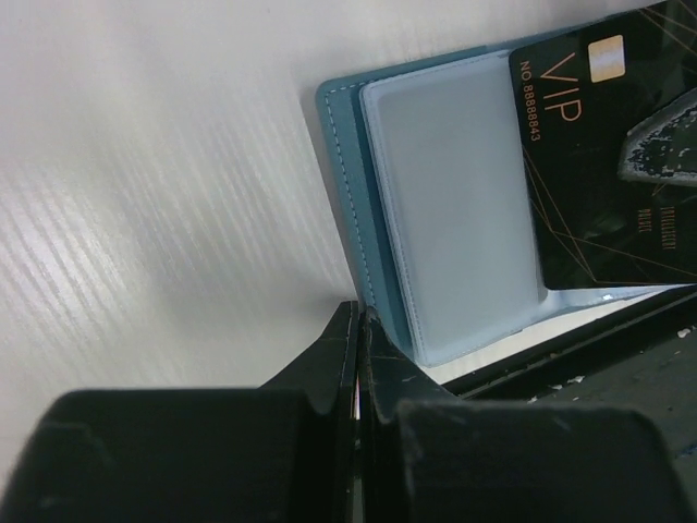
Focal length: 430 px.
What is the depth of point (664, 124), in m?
0.116
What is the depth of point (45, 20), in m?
0.110
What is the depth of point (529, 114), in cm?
13.5
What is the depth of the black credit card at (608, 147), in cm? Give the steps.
Real size ≈ 7.9 cm
Edge pixels: (602, 21), (615, 286)
Size in pixels = √((615 - 602)² + (286 - 21)²) = 265 px
Distance = focal length × real size / size in pixels = 430 × 7.9 / 265 = 12.8 cm
